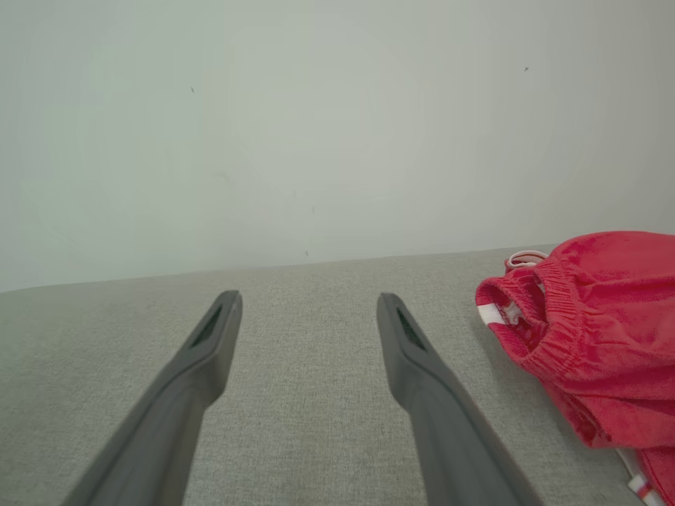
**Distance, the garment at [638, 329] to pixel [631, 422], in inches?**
Around 1.8 inches, point to point.

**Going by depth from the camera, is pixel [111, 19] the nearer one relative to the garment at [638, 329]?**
no

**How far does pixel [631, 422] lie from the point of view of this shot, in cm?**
Approximately 15.5 centimeters.

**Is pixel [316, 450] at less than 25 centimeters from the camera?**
yes

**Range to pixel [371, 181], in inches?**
It's about 23.1 inches away.

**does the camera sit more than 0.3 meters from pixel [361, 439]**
no

